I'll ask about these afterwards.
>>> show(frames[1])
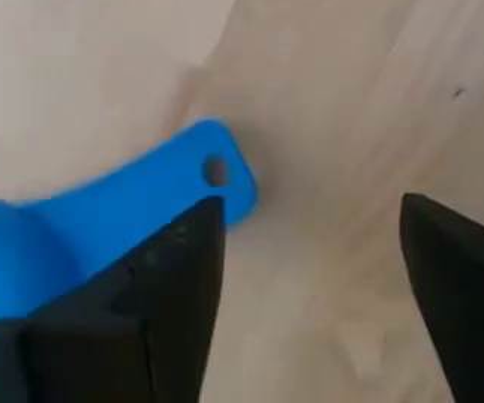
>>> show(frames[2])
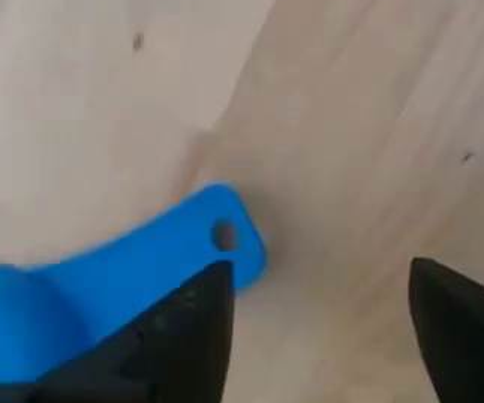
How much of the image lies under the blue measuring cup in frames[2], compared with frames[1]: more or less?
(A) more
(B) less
B
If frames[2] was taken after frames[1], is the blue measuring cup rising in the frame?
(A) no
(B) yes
A
